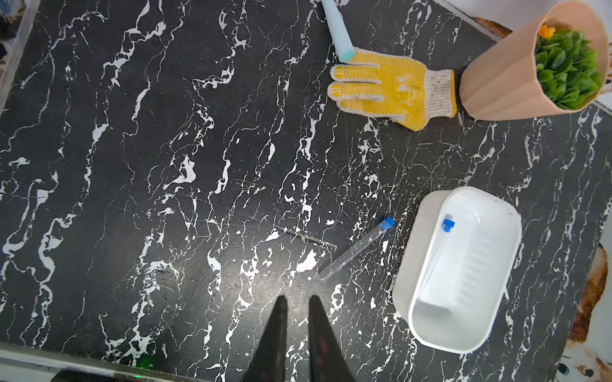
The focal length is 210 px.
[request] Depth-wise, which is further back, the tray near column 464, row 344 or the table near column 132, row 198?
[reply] The tray
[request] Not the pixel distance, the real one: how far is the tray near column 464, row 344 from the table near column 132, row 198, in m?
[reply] Roughly 0.569m
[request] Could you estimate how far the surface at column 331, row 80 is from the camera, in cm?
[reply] Roughly 35.2cm
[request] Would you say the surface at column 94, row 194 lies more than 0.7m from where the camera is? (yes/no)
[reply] No
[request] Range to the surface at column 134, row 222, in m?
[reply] Roughly 0.311m
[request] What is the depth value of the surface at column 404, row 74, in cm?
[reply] Roughly 36.8cm
